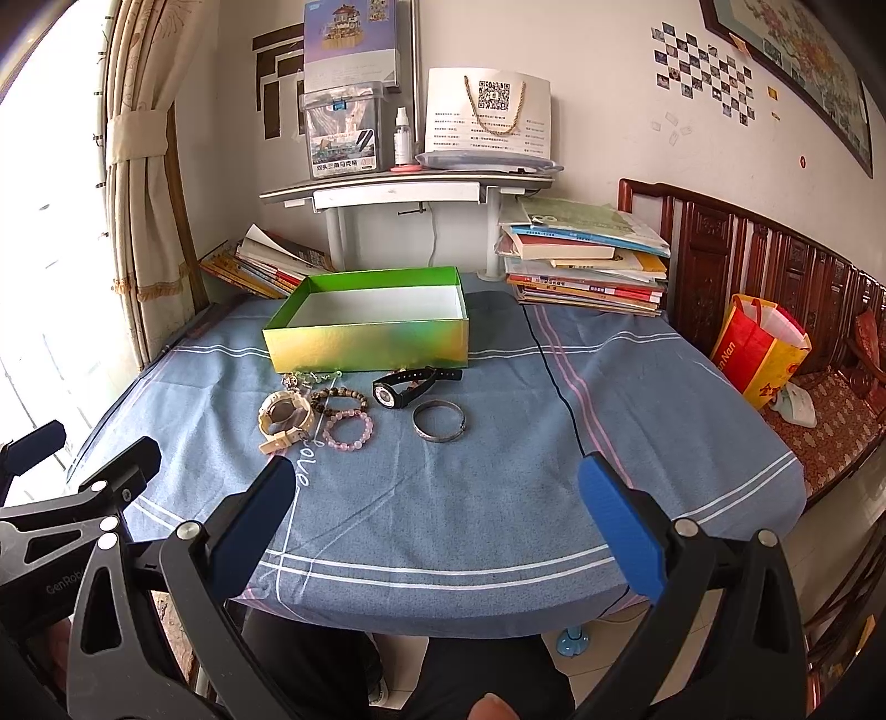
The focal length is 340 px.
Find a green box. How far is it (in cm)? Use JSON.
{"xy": [380, 313], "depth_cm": 57.7}
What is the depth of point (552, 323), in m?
0.54
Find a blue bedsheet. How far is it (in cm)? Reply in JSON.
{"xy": [472, 536], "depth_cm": 25.8}
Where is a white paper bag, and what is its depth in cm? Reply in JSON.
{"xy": [453, 126], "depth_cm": 52.0}
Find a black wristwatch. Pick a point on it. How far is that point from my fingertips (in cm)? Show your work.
Where the fingertips would meet: pixel (441, 453), depth ≈ 12.9 cm
Black wristwatch: pixel (382, 388), depth ≈ 38.0 cm
Forward = object depth − fingertip depth = 38.0 − 12.9 = 25.1 cm
Right of the fingertips ≈ -6.3 cm
Down from the fingertips ≈ -0.4 cm
Straight-line distance = √(forward² + right² + down²) = √(25.1² + (-6.3)² + (-0.4)²) = 25.9 cm
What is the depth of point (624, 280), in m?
0.54
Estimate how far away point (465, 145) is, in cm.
54.1
